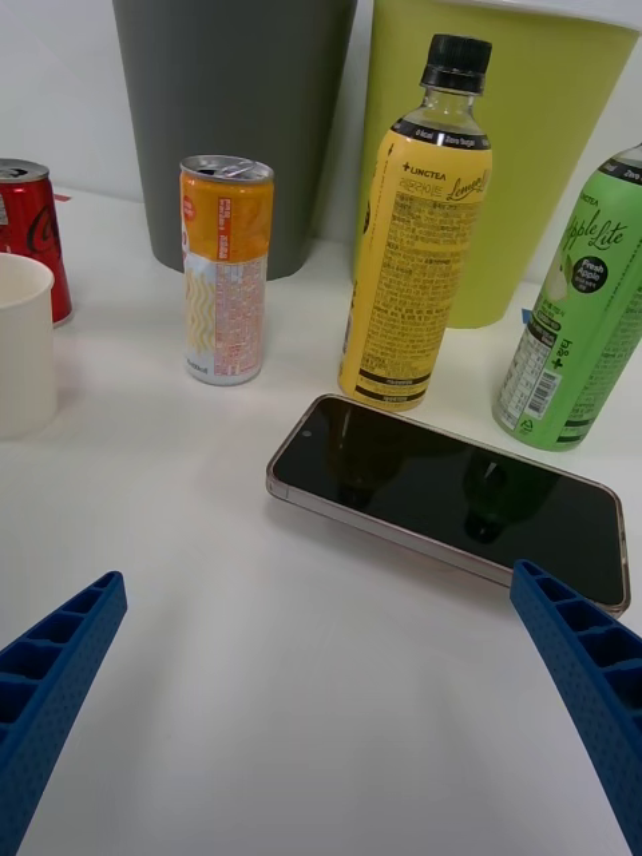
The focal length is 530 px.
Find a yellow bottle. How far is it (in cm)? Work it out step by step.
Position in the image: (413, 234)
Opposite edges: (367, 210), (471, 234)
Span in the image = √((471 − 367)² + (234 − 210)²) = 107 px
Real span ≈ 6.0 cm
Depth = focal length × real span / span in the image = 530 × 6.0 / 107 = 29.7 cm
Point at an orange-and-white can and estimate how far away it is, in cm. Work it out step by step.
Position in the image: (225, 268)
Opposite edges: (226, 157), (226, 385)
Span in the image = 385 − 157 = 228 px
Real span ≈ 13.9 cm
Depth = focal length × real span / span in the image = 530 × 13.9 / 228 = 32.3 cm
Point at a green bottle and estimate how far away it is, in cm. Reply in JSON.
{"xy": [571, 323], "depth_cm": 29.4}
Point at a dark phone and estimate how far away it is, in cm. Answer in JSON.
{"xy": [447, 499], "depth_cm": 24.2}
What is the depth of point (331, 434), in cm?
26.8
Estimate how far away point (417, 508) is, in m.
0.235
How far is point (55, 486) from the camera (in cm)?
26.6
